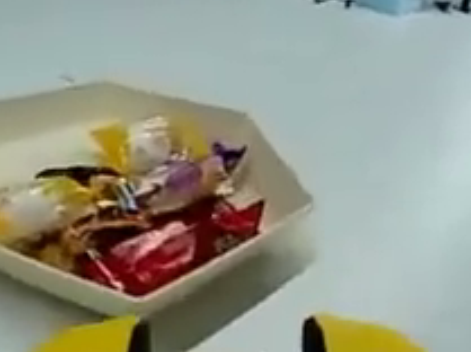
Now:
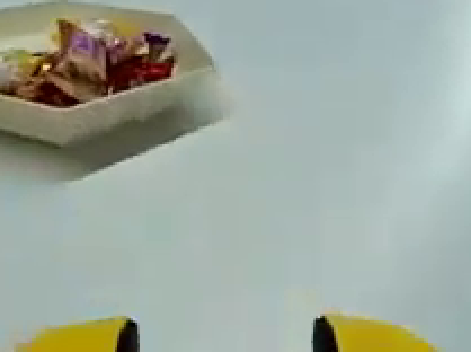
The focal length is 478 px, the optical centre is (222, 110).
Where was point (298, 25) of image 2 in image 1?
[361, 104]
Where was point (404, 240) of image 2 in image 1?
out of view
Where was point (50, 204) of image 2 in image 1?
out of view
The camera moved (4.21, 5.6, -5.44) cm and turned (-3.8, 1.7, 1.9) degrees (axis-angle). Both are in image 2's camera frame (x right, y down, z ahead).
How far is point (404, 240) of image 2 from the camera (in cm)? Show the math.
In image 1: out of view, so can't triangulate
Depth ~ 21.7 cm
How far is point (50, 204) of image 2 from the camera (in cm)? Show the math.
In image 1: out of view, so can't triangulate
Depth ~ 21.1 cm
